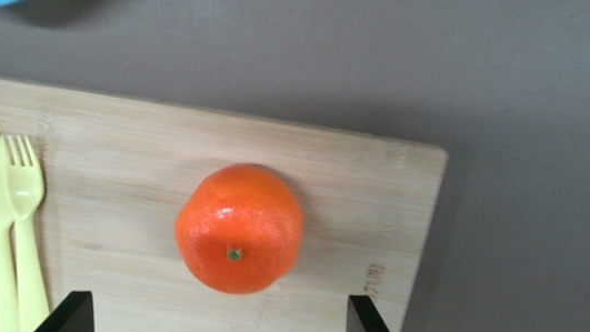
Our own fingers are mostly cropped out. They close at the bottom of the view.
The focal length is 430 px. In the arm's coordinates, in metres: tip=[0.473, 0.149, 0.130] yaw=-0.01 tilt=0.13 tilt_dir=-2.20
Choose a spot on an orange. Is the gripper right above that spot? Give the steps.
Orange: at (239, 230)
Spot straight below the gripper: (239, 242)
Error right in the picture ≈ 0.000 m
Error up in the picture ≈ 0.007 m
Picture right, in the arm's axes = (cos(yaw), sin(yaw)) = (cos(-0.01), sin(-0.01)) = (1.000, -0.010)
Picture up, in the arm's axes = (-sin(yaw), cos(yaw)) = (0.010, 1.000)
Move = error right × picture right + error up × picture up = 0.000 × (1.000, -0.010) + 0.007 × (0.010, 1.000) = (0.000, 0.007) m
Target = tip + move = (0.473, 0.149) + (0.000, 0.007) = (0.473, 0.156) m
Length of the move = √(0.000² + 0.007²) = 0.007 m
Lined up (within 0.02 m)? 0.007 < 0.02, so yes
